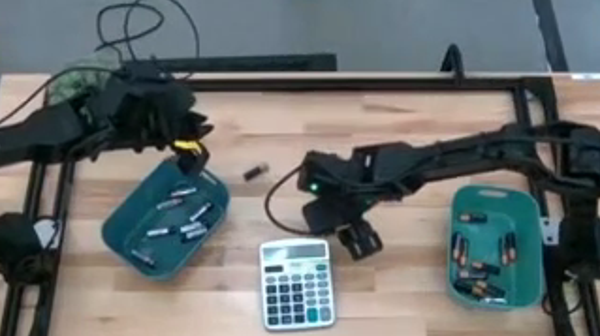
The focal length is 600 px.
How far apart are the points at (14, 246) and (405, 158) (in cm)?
58.5
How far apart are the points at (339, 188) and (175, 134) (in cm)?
25.7
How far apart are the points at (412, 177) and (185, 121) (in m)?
0.38
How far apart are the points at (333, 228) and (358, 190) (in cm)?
11.3
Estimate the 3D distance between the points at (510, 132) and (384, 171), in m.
0.18
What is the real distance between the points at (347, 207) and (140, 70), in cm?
37.1
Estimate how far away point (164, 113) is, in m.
0.86
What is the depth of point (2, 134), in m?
0.74
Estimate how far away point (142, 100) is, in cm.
78.2
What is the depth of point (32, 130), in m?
0.75
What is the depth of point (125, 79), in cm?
77.1
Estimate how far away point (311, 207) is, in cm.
94.7
